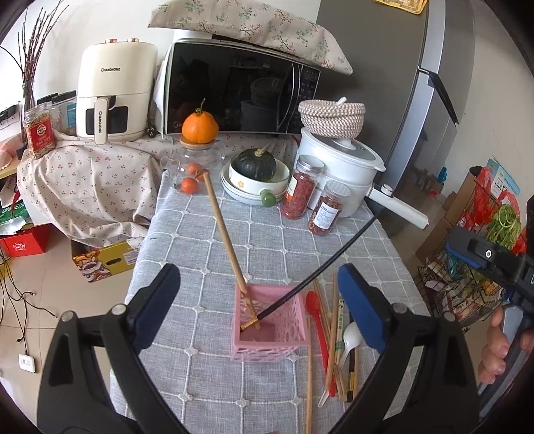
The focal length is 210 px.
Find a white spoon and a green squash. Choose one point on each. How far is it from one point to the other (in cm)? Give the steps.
White spoon: at (351, 335), depth ≈ 25.7 cm
Green squash: at (256, 165), depth ≈ 47.1 cm
Gap in the image plane ≈ 33.9 cm
Depth gap = 47.1 - 25.7 = 21.4 cm
Distance = sqrt(gap in the image plane^2 + depth gap^2) = sqrt(33.9^2 + 21.4^2) = 40.1 cm
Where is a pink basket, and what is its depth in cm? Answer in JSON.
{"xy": [284, 330], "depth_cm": 23.3}
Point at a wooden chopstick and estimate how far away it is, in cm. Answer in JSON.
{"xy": [243, 283], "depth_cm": 20.8}
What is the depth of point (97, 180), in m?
0.418
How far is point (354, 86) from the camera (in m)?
0.609
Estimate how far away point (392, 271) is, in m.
0.403
